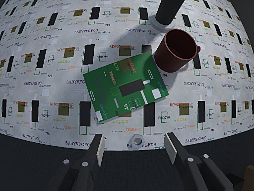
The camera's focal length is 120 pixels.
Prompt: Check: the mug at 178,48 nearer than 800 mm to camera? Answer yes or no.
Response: yes

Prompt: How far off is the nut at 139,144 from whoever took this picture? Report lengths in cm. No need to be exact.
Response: The camera is 30 cm from the nut at 139,144.

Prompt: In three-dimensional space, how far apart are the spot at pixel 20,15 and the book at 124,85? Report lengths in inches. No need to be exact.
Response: ~25 in

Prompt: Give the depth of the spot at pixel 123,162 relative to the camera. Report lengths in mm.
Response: About 955 mm.

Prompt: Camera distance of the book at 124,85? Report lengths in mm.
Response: Depth: 316 mm.

